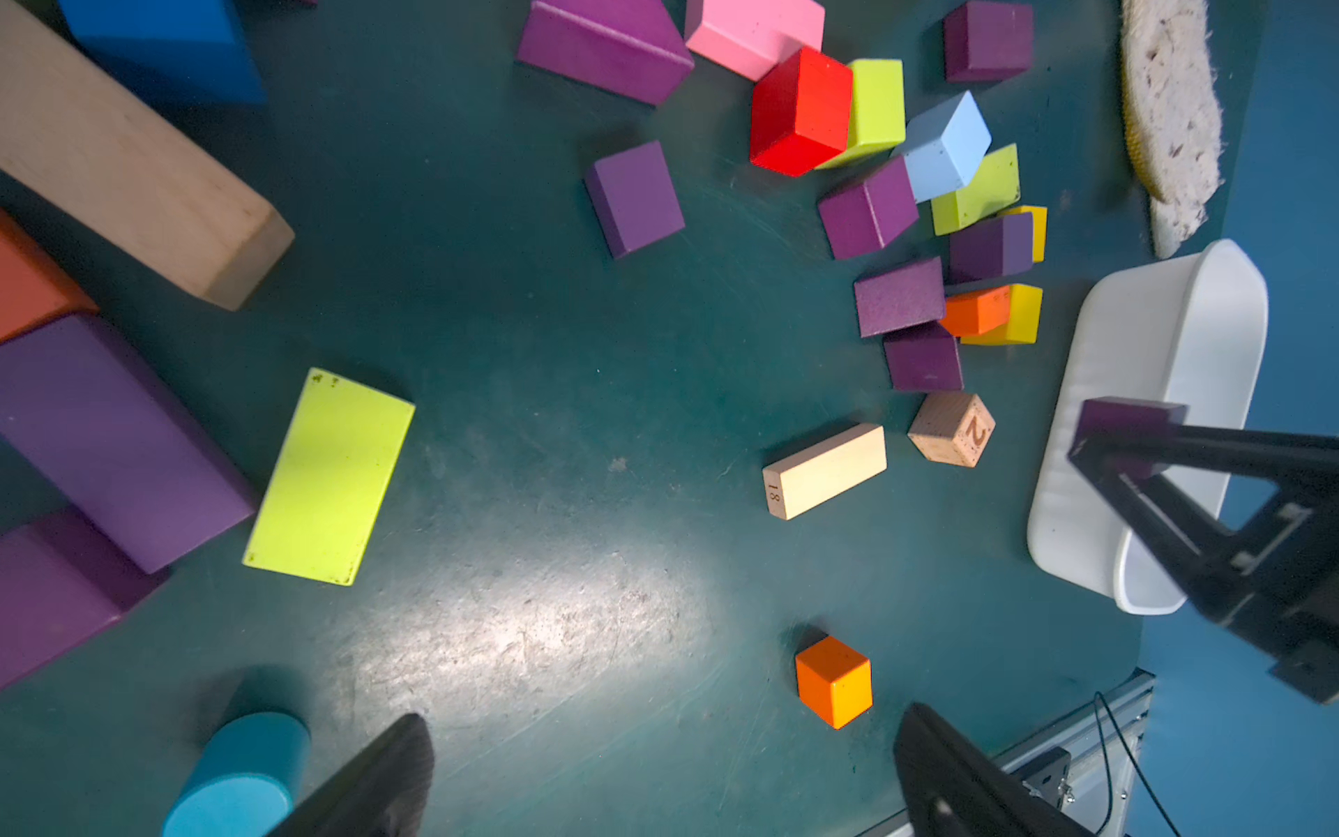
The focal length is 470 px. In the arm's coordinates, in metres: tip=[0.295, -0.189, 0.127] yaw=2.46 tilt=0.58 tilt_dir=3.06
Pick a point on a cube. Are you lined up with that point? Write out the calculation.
Cube: pixel (637, 196)
Going straight down, the gripper lands at: (531, 547)
Gap right in the picture ≈ 0.041 m
Gap up in the picture ≈ 0.127 m
Picture right, in the arm's axes = (cos(yaw), sin(yaw)) = (cos(2.46), sin(2.46)) = (-0.777, 0.630)
Picture up, in the arm's axes = (-sin(yaw), cos(yaw)) = (-0.630, -0.777)
Move = gap right × picture right + gap up × picture up = 0.041 × (-0.777, 0.630) + 0.127 × (-0.630, -0.777) = (-0.112, -0.073) m
New position = tip + move = (0.295, -0.189) + (-0.112, -0.073) = (0.183, -0.262) m
Length of the move = √((-0.112)² + (-0.073)²) = 0.134 m
Lined up (within 0.02 m)? 0.134 ≥ 0.02, so no
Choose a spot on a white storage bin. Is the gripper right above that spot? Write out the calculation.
White storage bin: pixel (1175, 339)
Going straight down, the gripper lands at: (531, 547)
Gap right in the picture ≈ 0.391 m
Gap up in the picture ≈ 0.087 m
Picture right, in the arm's axes = (cos(yaw), sin(yaw)) = (cos(2.46), sin(2.46)) = (-0.777, 0.630)
Picture up, in the arm's axes = (-sin(yaw), cos(yaw)) = (-0.630, -0.777)
Move = gap right × picture right + gap up × picture up = 0.391 × (-0.777, 0.630) + 0.087 × (-0.630, -0.777) = (-0.359, 0.179) m
New position = tip + move = (0.295, -0.189) + (-0.359, 0.179) = (-0.064, -0.010) m
Length of the move = √((-0.359)² + 0.179²) = 0.401 m
Lined up (within 0.02 m)? 0.401 ≥ 0.02, so no
